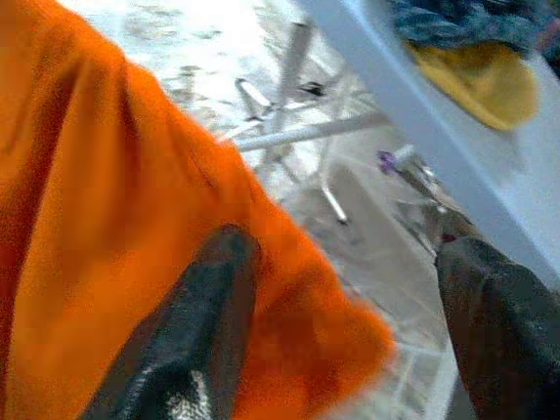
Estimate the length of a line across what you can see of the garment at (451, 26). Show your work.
Real size ≈ 14.5 cm
Opposite edges: (395, 26), (544, 26)
Size in pixels = 544 - 395 = 149 px
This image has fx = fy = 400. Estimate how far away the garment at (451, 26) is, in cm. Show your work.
Distance from the camera = focal length × real size / size in pixels = 400 × 14.5 / 149 = 38.9 cm
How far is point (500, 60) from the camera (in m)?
0.427
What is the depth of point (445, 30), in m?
0.375
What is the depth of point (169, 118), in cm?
10.6
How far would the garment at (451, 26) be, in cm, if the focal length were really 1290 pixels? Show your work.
Distance from the camera = focal length × real size / size in pixels = 1290 × 14.5 / 149 = 125.5 cm
